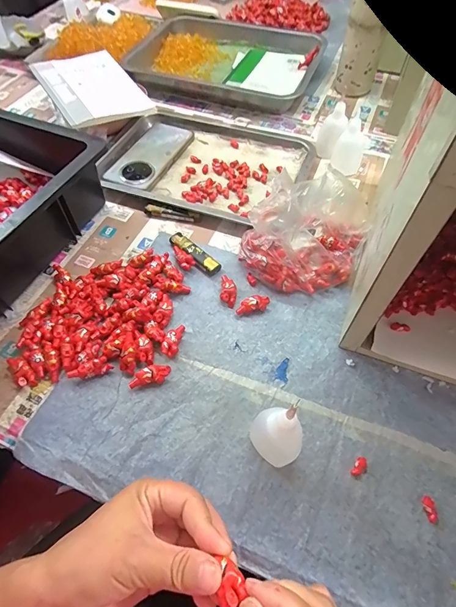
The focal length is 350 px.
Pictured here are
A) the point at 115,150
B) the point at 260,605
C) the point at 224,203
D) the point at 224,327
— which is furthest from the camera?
the point at 115,150

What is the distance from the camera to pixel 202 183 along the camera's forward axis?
20.10 inches

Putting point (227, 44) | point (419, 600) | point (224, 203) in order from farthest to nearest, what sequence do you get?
1. point (227, 44)
2. point (224, 203)
3. point (419, 600)

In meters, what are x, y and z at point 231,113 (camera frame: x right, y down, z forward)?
(0.007, -0.342, 0.630)

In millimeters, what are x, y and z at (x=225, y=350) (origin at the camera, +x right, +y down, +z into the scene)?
(-3, 51, 378)

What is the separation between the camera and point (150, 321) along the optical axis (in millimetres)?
381

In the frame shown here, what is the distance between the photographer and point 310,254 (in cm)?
43.8

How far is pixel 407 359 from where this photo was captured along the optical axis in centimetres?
36.1

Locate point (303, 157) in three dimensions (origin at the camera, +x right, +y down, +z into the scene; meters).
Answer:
(0.118, -0.228, 0.547)

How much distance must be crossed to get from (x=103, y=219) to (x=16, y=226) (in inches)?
5.49

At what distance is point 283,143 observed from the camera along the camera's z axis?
56.9 cm

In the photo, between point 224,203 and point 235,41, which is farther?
point 235,41

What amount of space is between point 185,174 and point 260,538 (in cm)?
47.3

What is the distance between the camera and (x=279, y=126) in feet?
2.006

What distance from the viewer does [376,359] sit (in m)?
0.371

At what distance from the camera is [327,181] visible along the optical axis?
0.392 meters

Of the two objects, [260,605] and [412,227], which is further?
[412,227]

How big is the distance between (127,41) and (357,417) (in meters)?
0.823

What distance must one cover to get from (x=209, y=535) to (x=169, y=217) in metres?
0.382

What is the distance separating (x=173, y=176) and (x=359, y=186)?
0.283 m

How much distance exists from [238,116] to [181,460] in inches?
22.47

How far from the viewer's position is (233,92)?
643 millimetres

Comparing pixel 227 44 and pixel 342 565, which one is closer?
pixel 342 565
